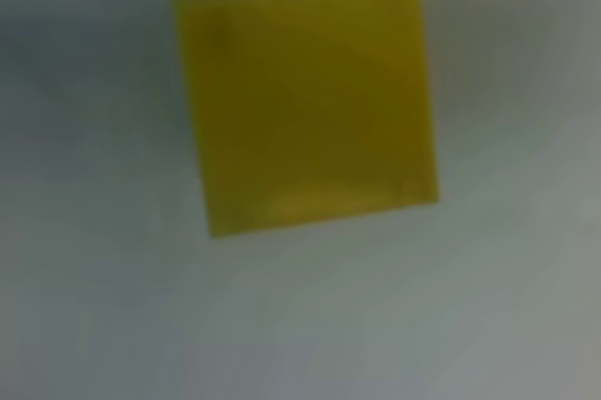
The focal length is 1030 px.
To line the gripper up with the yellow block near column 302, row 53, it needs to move 0.3 cm left.
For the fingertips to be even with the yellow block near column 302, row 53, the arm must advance 4.0 cm.
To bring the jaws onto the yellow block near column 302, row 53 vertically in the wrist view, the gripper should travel 2.4 cm up.
